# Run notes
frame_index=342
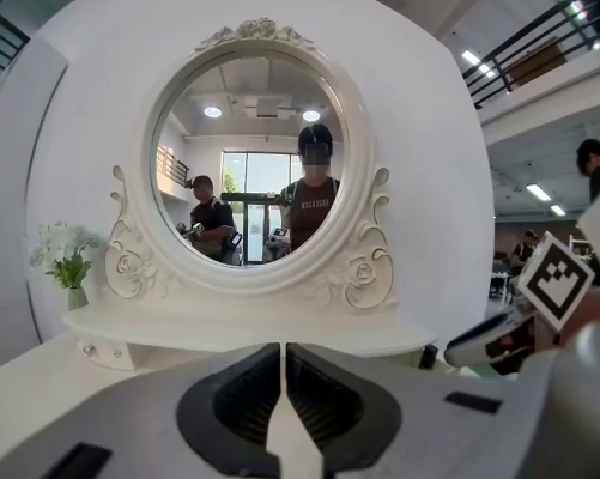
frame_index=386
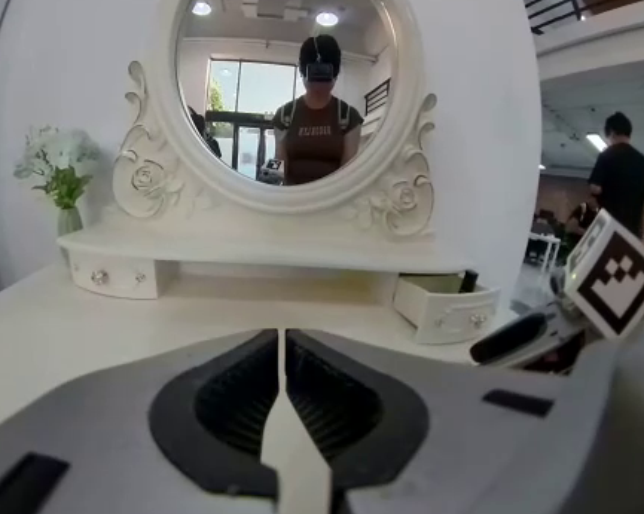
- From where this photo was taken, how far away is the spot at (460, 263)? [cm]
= 39.6
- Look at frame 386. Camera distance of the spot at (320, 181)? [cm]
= 39.2
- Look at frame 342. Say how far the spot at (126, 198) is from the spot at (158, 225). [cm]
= 10.5
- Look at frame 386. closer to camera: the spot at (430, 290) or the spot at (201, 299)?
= spot at (201, 299)
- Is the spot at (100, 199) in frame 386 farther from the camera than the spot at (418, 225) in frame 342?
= No
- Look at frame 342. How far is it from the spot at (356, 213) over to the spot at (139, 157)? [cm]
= 47.0
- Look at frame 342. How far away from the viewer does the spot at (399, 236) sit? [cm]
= 44.8
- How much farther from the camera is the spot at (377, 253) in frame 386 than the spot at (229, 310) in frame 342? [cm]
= 7.3
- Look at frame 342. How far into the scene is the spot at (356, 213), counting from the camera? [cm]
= 35.5
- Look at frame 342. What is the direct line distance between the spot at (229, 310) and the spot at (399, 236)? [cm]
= 44.7
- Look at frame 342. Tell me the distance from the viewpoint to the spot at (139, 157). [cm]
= 28.1
